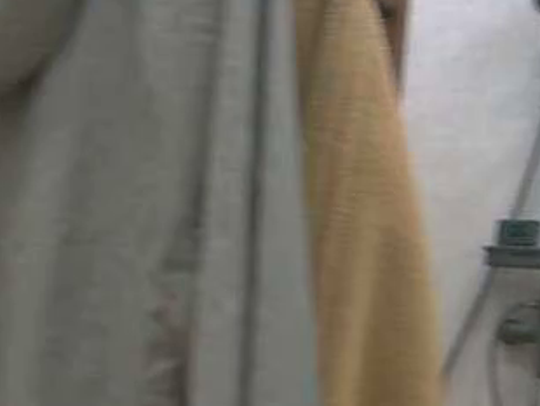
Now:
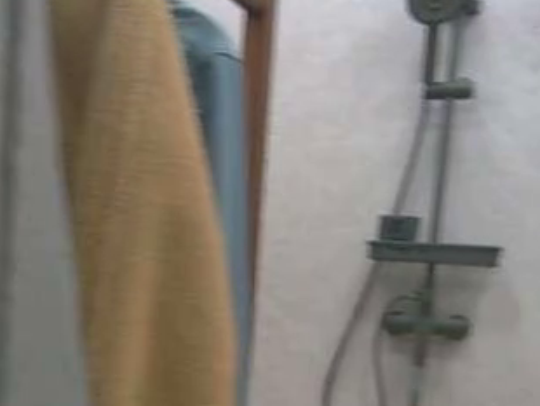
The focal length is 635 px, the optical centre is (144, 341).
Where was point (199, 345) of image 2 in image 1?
[410, 368]
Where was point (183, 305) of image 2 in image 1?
[395, 327]
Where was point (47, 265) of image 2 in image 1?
[292, 289]
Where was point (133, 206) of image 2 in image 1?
[351, 225]
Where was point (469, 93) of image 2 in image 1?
out of view
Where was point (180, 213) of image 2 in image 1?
[394, 231]
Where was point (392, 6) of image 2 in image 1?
out of view
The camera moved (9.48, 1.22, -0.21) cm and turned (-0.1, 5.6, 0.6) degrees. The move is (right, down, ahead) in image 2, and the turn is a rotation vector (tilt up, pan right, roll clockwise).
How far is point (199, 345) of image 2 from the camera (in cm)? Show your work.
In image 1: (410, 368)
Lens distortion: small
Without the rotation = (410, 368) rotated by (0.1, -5.6, -0.6) degrees = (340, 364)
Shift in x = 340 − 199 = 141 px
Pixels from centre = 340 − 144 = 196 px
Depth = (focal length × move right − pixels from centre × move ahead) / shift = (635 × 9.48 − 196 × (-0.21)) / 141 = (6019.8 − (-41.16)) / 141 = 6060.96 / 141 = 43.0 cm
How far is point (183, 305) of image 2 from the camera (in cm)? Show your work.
In image 1: (395, 327)
Lens distortion: small
Without the rotation = (395, 327) rotated by (0.1, -5.6, -0.6) degrees = (326, 324)
Shift in x = 326 − 183 = 143 px
Pixels from centre = 326 − 144 = 182 px
Depth = (focal length × move right − pixels from centre × move ahead) / shift = (635 × 9.48 − 182 × (-0.21)) / 143 = (6019.8 − (-38.22)) / 143 = 6058.02 / 143 = 42.4 cm
